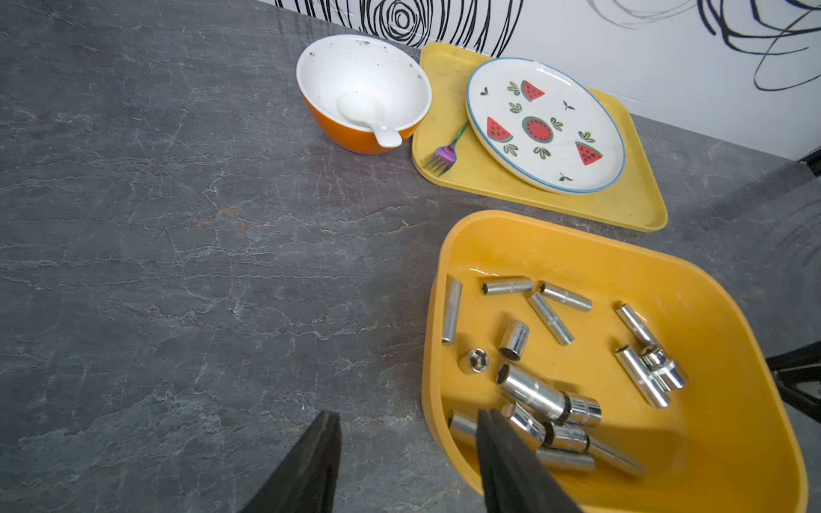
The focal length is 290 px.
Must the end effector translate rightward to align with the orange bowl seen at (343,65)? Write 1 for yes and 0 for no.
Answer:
0
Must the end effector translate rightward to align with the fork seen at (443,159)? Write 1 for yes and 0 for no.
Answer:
1
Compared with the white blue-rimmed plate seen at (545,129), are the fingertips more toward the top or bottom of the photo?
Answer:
Bottom.
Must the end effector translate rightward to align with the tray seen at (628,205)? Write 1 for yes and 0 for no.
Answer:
1
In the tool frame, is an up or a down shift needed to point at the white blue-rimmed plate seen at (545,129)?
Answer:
Up.
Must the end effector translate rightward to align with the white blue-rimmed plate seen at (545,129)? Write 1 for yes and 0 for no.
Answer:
1
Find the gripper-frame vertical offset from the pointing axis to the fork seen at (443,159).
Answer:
Up by 4 centimetres.
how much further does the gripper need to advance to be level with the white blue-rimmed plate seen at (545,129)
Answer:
32 centimetres.
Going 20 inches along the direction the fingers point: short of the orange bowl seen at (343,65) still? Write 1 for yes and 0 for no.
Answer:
0
